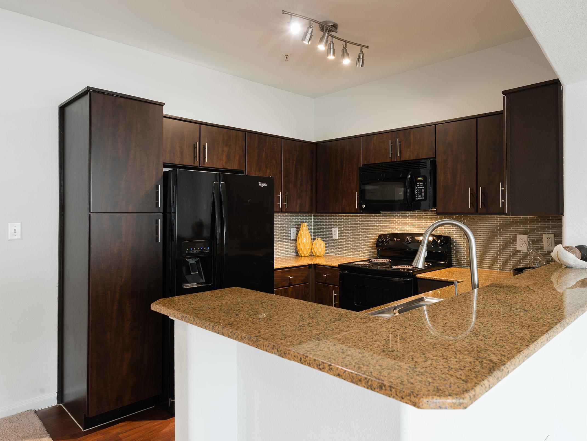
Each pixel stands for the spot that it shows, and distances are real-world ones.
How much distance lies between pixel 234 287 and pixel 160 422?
5.83 ft

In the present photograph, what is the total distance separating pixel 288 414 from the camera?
99cm

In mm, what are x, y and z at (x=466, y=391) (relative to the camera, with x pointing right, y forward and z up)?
(242, 544, -239)

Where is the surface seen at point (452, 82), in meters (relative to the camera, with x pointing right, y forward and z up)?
(1.37, 3.37, 1.19)

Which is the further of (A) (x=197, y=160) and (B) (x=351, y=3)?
(A) (x=197, y=160)

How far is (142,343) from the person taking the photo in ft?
8.77

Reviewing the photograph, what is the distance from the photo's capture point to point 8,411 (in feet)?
8.65

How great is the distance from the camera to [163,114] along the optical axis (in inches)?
122

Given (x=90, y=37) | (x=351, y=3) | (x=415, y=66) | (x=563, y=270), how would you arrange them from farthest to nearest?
1. (x=415, y=66)
2. (x=90, y=37)
3. (x=351, y=3)
4. (x=563, y=270)

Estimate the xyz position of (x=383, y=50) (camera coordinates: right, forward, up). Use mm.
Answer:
(728, 3171, 1369)

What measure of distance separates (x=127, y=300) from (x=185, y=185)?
0.84m

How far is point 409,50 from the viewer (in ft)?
10.4

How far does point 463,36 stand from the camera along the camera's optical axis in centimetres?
291

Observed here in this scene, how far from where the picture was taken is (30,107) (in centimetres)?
272

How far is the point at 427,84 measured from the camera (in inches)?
139

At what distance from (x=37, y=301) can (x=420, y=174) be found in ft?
9.85

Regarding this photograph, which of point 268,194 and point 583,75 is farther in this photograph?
point 268,194

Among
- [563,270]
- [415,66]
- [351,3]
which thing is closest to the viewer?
[563,270]

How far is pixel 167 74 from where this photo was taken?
11.0 feet

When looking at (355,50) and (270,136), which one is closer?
(355,50)

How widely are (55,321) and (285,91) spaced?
3007 mm

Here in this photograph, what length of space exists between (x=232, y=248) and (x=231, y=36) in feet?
5.15

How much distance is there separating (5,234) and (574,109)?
3334 mm
